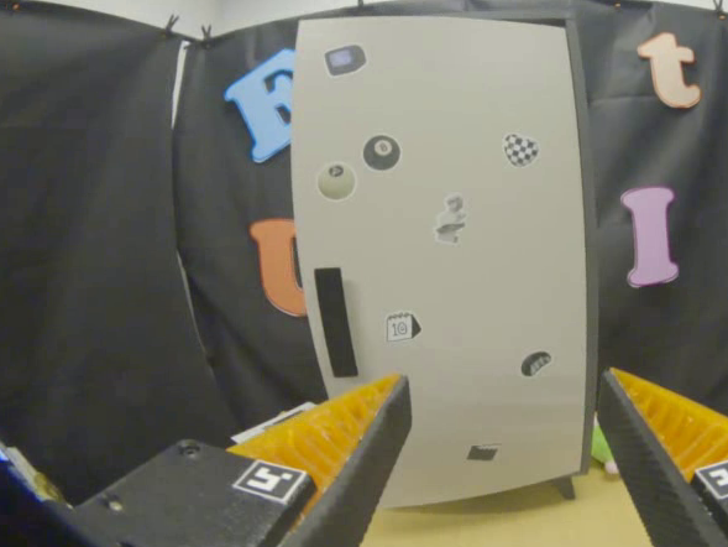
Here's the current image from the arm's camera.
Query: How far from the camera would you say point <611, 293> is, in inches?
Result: The camera sees point <611, 293> at a depth of 35.0 inches.
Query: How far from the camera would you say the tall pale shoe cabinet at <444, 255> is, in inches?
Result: The camera sees the tall pale shoe cabinet at <444, 255> at a depth of 16.4 inches.
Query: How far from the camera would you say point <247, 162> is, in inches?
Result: The camera sees point <247, 162> at a depth of 42.6 inches.
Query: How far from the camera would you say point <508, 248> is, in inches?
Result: The camera sees point <508, 248> at a depth of 16.2 inches.
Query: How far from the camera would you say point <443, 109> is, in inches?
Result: The camera sees point <443, 109> at a depth of 15.2 inches.
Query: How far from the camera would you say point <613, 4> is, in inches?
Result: The camera sees point <613, 4> at a depth of 29.3 inches.
